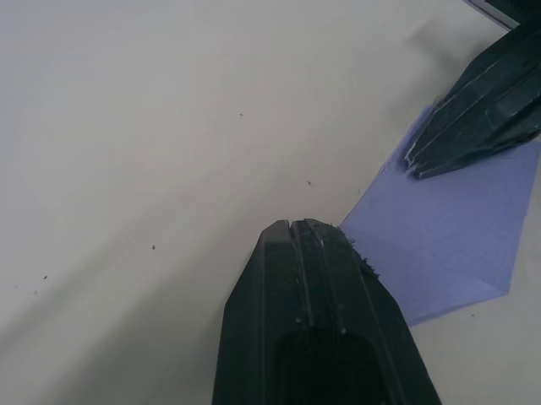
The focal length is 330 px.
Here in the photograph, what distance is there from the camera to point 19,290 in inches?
3.24

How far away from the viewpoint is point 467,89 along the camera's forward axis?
0.107 m

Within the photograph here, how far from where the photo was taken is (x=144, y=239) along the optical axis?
9.2cm

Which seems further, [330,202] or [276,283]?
[330,202]

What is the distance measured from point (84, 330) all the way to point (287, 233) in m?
0.055

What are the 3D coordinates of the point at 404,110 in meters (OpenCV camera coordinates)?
(0.053, -0.036, 0.130)

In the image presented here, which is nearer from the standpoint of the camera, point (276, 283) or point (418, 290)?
point (276, 283)

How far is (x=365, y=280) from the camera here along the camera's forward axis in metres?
0.065

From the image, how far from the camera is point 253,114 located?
0.393ft

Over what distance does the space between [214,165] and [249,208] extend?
1.9 centimetres

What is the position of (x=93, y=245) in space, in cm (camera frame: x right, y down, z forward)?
(-4.8, 1.2, 8.9)

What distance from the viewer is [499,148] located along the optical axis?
0.354 feet

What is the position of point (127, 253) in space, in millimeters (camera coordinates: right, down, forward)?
(-39, 14, 89)

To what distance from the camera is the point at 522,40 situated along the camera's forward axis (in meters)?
0.105

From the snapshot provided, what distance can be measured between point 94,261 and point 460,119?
0.117 meters

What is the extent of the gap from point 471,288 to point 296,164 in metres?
0.065

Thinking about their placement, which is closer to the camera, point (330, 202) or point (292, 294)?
point (292, 294)

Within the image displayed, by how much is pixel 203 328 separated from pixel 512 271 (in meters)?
0.094

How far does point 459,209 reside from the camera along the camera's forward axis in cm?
11.0

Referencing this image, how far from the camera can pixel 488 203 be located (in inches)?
4.45

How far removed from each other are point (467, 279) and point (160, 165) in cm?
10.0
